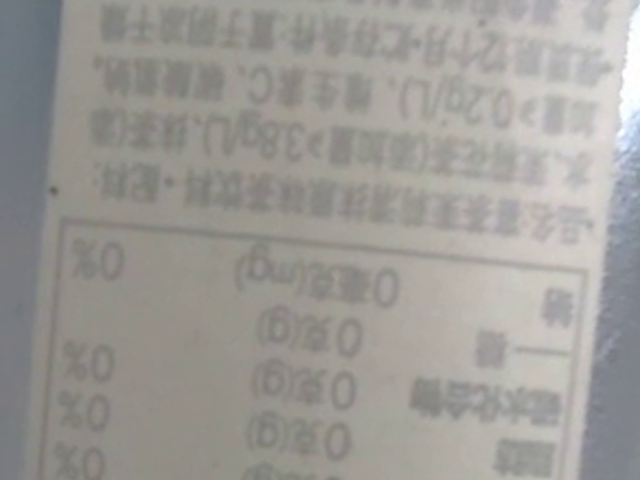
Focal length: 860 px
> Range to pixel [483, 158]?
Maybe 0.052 meters.
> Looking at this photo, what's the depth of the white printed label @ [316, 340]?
Somewhere near 0.050 meters.
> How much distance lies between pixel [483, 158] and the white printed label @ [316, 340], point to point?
Somewhere around 0.014 meters.
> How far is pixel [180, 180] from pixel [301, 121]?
Estimated: 0.008 meters.
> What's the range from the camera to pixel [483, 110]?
I'd say 0.053 meters.
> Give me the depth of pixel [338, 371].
0.050 meters, roughly.
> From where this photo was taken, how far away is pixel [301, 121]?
Estimated at 0.051 meters.
